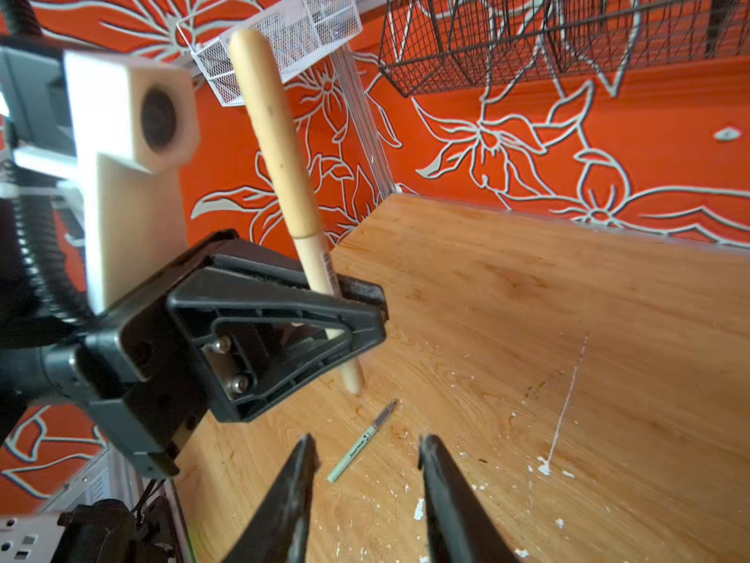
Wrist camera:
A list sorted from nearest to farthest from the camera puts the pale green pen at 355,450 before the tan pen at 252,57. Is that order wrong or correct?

Wrong

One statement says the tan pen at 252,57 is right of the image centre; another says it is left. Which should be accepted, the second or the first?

The second

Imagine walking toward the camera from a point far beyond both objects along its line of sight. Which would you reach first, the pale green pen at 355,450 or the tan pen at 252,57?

The pale green pen

